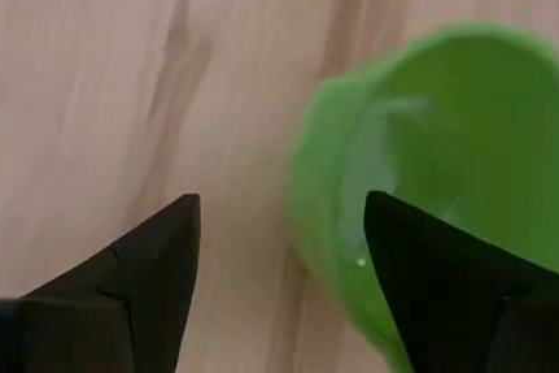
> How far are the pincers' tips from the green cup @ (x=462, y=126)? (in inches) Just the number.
2.3
